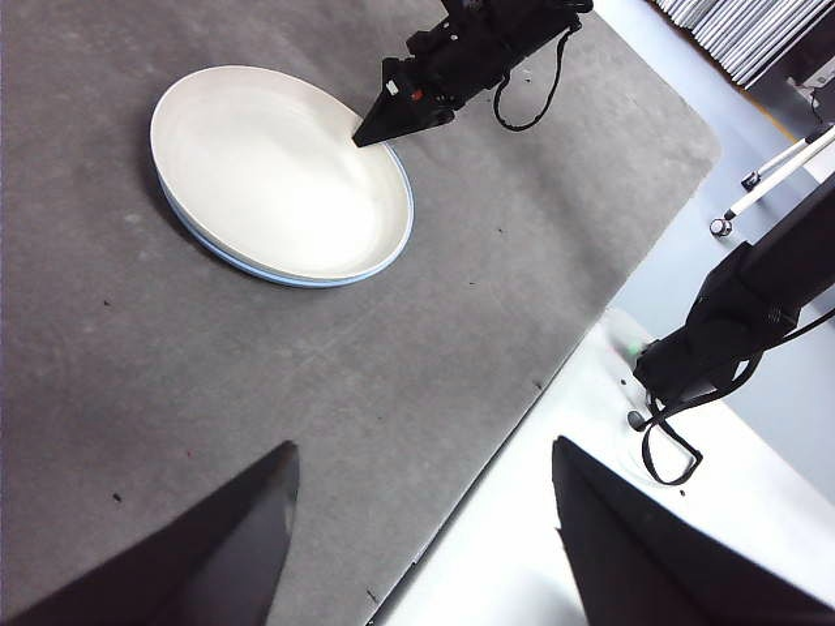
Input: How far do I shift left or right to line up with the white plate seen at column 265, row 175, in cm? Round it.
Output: Around 13 centimeters to the left.
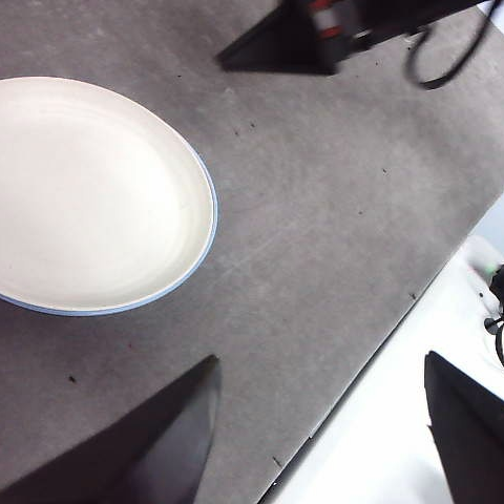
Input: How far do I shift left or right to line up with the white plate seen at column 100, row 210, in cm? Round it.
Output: Around 16 centimeters to the left.
